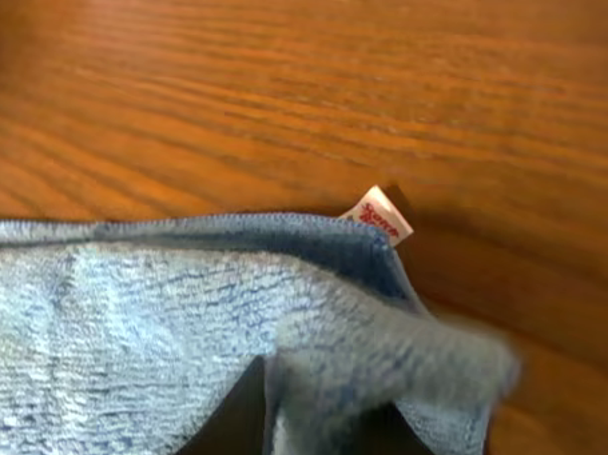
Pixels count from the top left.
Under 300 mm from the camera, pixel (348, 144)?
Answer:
Yes
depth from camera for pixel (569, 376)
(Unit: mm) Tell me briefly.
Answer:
Close to 125 mm.
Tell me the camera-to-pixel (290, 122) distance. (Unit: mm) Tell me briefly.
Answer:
Its depth is about 176 mm.
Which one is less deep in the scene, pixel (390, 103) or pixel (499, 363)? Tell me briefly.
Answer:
pixel (499, 363)
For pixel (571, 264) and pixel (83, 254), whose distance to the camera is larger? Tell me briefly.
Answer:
Pixel (83, 254) is more distant.
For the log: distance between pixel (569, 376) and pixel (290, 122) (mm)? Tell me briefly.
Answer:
Estimated: 131 mm.
